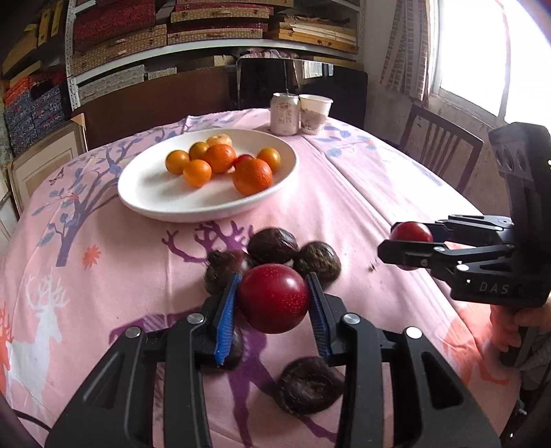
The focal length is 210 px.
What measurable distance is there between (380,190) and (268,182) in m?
0.175

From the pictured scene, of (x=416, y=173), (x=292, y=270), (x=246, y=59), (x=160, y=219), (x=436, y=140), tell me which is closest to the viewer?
(x=292, y=270)

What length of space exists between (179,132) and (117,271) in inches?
14.97

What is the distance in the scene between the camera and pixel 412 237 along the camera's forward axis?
13.6cm

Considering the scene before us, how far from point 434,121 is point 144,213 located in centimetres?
98.7

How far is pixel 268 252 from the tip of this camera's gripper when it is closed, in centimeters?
3.9

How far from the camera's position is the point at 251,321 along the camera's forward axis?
0.328 ft

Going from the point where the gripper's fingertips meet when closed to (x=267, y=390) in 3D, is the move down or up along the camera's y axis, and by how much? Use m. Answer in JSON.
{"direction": "down", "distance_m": 0.077}

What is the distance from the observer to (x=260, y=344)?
0.139 m

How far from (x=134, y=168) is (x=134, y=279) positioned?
19.0 centimetres

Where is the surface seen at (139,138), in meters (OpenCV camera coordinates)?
(-0.336, -0.225, 0.426)

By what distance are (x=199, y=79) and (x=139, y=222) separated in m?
1.030

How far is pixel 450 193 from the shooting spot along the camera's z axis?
11.36 inches

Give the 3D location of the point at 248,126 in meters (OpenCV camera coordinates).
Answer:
(-0.059, -0.242, 0.469)

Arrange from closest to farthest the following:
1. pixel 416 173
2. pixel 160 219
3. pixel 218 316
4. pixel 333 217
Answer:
pixel 218 316 → pixel 160 219 → pixel 333 217 → pixel 416 173

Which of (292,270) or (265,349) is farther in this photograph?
(265,349)

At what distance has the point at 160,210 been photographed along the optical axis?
18.1cm

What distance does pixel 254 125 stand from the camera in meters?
0.475

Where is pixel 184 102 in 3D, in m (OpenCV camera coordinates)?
(-0.465, -0.655, 0.908)

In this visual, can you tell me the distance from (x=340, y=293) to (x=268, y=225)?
0.104 metres

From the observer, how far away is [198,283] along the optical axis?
174 mm

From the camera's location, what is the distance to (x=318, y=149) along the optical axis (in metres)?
0.381

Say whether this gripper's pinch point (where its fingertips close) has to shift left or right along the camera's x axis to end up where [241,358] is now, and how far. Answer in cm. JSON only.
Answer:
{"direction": "left", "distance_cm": 2.2}

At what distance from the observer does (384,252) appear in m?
0.142

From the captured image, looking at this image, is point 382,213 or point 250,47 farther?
point 250,47

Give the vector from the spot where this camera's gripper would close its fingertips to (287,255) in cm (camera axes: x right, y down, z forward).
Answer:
(1.2, -1.1, 3.9)

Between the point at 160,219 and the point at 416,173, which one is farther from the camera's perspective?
the point at 416,173
